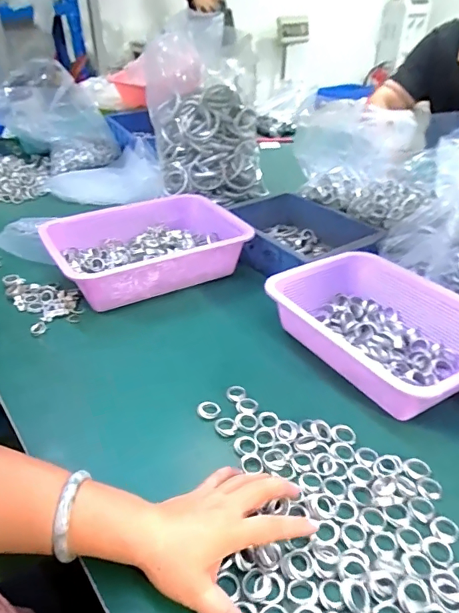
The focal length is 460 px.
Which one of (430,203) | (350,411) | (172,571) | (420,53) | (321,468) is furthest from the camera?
(420,53)

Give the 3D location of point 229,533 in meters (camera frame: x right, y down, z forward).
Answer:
(0.000, 0.177, 0.343)

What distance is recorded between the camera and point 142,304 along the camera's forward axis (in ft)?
2.260

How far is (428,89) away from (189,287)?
960mm

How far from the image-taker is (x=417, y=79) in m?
1.272

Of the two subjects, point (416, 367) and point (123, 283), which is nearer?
point (416, 367)

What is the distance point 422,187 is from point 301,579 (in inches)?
26.38

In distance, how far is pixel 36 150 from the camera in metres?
1.257

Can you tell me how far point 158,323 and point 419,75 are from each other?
3.455 ft

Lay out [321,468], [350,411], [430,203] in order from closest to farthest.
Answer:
[321,468]
[350,411]
[430,203]

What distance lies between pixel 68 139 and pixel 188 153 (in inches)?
18.34

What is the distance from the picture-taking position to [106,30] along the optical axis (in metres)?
2.241

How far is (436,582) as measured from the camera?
35.1cm

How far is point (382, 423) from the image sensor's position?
1.661 feet

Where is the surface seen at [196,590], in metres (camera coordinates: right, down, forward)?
(-0.024, 0.207, 0.317)

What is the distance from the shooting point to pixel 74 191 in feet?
3.366

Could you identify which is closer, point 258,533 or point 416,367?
point 258,533

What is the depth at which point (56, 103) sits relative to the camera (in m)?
1.123

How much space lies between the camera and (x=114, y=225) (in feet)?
2.658

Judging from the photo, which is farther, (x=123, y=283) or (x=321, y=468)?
(x=123, y=283)

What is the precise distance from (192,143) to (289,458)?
63.6cm

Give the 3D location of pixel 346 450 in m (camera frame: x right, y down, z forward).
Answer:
(0.119, 0.148, 0.465)

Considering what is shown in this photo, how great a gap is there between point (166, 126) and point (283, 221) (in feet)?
0.937
